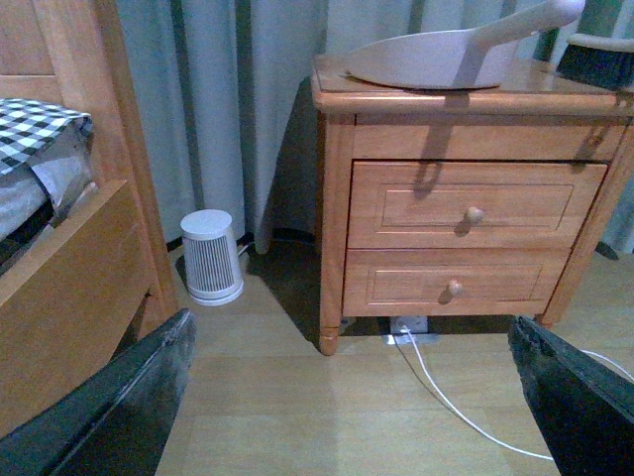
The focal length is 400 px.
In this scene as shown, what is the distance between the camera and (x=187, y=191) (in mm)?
918

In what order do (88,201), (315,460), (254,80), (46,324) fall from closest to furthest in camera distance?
(46,324) < (88,201) < (315,460) < (254,80)

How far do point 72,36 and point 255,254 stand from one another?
0.686 meters

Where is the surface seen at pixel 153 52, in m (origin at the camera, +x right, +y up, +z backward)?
(-0.320, 0.374, -0.768)

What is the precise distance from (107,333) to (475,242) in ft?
1.757

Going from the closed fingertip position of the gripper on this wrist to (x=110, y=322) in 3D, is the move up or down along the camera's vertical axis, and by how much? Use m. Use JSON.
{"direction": "down", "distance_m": 0.075}

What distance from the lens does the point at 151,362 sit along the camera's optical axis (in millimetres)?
79

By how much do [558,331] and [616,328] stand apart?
0.444 feet

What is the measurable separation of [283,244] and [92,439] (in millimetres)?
1045

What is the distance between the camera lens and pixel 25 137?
15.12 inches

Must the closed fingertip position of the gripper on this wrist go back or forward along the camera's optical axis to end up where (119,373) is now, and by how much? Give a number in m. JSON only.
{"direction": "back", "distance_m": 0.025}

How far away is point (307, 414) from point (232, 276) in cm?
36.1

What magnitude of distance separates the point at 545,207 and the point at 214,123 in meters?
0.634

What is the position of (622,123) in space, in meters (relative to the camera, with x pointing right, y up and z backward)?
(0.417, 0.163, -0.533)

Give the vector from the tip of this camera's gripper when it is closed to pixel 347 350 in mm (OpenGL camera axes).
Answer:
(52, -190, -675)

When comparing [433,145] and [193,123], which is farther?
[193,123]

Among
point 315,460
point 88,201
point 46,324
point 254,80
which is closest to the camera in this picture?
point 46,324

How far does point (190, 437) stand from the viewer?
61.5cm

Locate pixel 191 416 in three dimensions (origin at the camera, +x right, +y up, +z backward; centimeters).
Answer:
(-20.5, -28.5, -64.5)

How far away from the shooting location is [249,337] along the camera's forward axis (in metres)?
0.801

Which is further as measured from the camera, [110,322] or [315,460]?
[315,460]

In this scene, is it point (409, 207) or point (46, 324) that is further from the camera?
point (409, 207)

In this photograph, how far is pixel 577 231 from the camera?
616 mm

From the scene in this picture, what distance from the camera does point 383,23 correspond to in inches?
30.09

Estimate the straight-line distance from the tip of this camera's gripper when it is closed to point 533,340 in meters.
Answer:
0.042

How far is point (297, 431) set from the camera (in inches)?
24.78

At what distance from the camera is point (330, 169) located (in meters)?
0.556
